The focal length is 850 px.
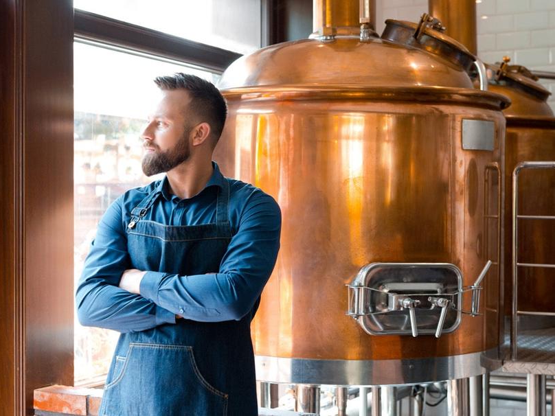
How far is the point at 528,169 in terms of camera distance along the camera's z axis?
404 cm

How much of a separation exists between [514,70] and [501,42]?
796 mm

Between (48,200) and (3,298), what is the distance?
365 millimetres

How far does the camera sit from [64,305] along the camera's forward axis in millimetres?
3031

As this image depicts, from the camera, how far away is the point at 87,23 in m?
3.39

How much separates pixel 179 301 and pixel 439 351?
1.43 metres

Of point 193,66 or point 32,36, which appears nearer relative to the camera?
point 32,36

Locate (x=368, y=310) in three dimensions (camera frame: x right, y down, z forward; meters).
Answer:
(0.31, 0.34, 2.83)

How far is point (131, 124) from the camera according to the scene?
3.80 m

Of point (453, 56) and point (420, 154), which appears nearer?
point (420, 154)

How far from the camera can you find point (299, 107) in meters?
2.89

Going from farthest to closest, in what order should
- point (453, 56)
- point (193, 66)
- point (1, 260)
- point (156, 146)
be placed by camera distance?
point (193, 66)
point (453, 56)
point (1, 260)
point (156, 146)

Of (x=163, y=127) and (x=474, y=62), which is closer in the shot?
(x=163, y=127)

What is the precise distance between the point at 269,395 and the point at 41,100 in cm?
139

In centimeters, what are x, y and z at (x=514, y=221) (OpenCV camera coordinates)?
(93, 5, 329)

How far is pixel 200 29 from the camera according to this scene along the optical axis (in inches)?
168

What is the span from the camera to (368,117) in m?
2.85

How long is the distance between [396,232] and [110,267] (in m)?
1.23

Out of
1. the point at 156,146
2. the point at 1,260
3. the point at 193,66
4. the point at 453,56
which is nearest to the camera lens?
the point at 156,146

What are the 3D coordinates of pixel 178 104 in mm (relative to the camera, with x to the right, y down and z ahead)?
(-220, -232, 1892)

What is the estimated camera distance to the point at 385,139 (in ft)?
9.37

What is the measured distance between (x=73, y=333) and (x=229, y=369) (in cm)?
144

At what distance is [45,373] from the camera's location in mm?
2943
